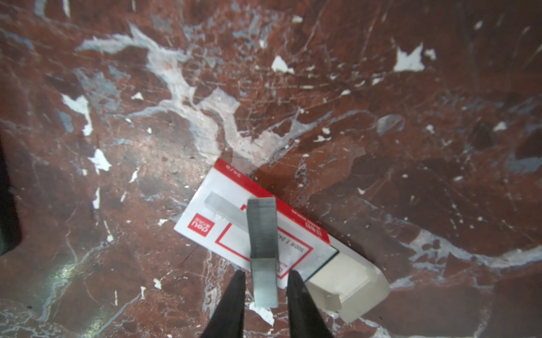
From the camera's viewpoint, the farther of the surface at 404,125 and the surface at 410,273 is the surface at 410,273.
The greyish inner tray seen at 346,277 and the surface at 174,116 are 13 centimeters apart.
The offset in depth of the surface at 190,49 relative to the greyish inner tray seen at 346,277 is -4 centimeters.
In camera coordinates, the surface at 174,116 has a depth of 8 centimeters.
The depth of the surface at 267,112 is 8 centimeters.
